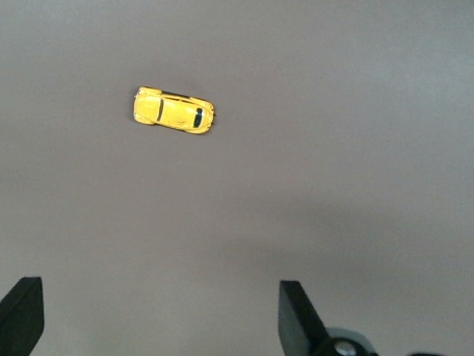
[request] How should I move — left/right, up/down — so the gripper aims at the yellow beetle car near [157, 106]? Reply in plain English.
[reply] 2.9 centimeters left and 6.3 centimeters up should do it.
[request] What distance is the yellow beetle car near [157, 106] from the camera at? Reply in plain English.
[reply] Roughly 52.3 centimeters.
